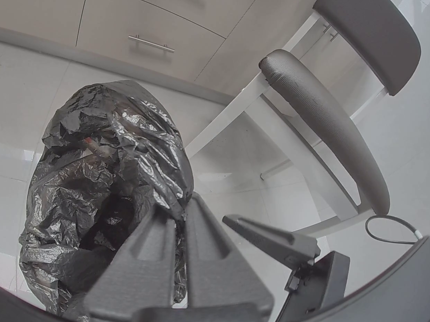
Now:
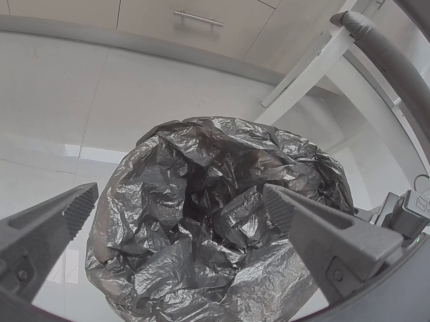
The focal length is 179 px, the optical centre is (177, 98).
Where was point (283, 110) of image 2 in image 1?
[209, 138]
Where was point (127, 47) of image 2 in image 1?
[86, 62]
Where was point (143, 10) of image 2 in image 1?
[101, 31]
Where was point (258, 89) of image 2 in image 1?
[209, 109]
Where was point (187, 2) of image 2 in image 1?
[142, 28]
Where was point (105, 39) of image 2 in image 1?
[66, 53]
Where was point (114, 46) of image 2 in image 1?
[74, 60]
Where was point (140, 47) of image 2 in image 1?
[98, 63]
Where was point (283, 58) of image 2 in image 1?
[233, 82]
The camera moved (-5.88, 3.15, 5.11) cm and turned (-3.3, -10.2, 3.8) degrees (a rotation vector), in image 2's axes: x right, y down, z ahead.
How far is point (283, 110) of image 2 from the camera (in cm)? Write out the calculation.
Same point in image 1: (209, 138)
Lens distortion: too large to triangulate
Estimated depth ≈ 29.2 cm
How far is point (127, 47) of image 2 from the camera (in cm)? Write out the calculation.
Same point in image 1: (86, 62)
Lens distortion: too large to triangulate
Estimated depth ≈ 64.8 cm
